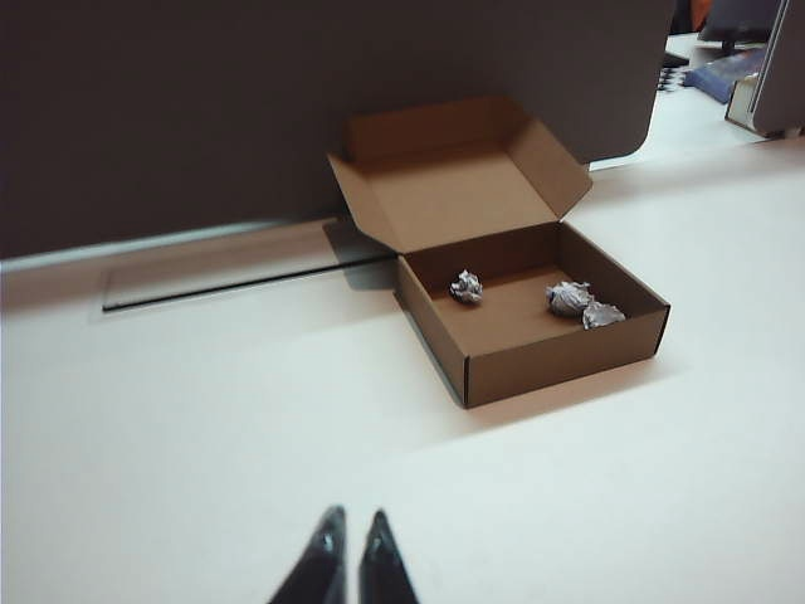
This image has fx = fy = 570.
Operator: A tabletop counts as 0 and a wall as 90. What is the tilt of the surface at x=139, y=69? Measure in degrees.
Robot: 86
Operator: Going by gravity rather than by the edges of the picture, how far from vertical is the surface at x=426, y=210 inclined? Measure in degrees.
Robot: 77
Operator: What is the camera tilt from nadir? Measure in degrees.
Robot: 54
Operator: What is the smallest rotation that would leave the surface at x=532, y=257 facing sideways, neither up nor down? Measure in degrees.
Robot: 1
